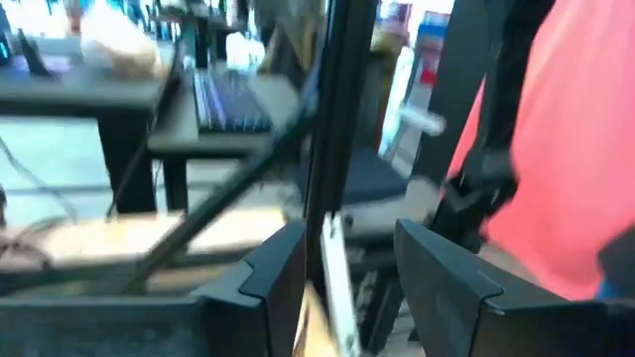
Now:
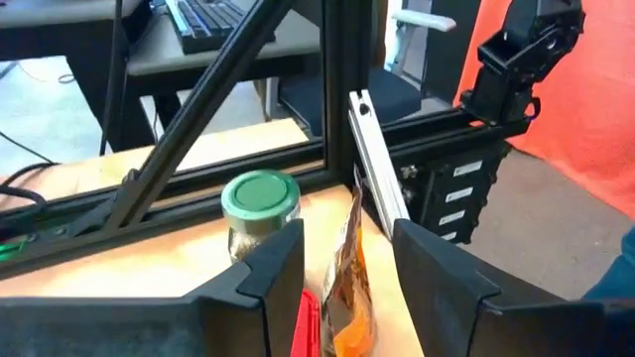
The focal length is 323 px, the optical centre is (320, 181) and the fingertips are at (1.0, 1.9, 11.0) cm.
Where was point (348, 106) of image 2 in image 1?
[321, 229]
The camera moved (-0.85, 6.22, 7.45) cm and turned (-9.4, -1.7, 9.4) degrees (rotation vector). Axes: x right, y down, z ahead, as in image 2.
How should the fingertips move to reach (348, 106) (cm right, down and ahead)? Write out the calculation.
Same point in image 1: (321, 229)
Lens distortion: small
Without the rotation = (321, 229) rotated by (9.4, 1.7, -9.4) degrees = (334, 174)
Disparity in y = 174 - 106 = 68 px
Pixels from centre = 174 - 181 = -7 px
Depth = (focal length * move down - pixels from centre * move ahead) / disparity = (323 * 6.22 - (-7) * 7.45) / 68 = (2009.06 - (-52.15)) / 68 = 2061.21 / 68 = 30.3 cm
Right of the camera = (x - centre x) * depth / focal length = (348 - 320) * 30.3 / 323 = 2.6 cm
Down from the camera = (y - centre y) * depth / focal length = (106 - 181) * 30.3 / 323 = -7.0 cm
Offset = (right, down, depth) - fingertips = (2.6, -7.0, 30.3) - (1.0, 1.9, 11.0) = (1.6, -8.9, 19.3) cm
Between the fingers? no
